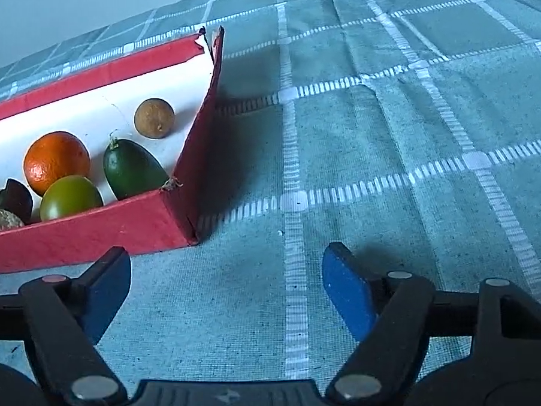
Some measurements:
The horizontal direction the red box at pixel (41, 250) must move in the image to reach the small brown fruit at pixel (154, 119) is right.
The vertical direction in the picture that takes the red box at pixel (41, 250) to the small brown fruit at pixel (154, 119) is up.
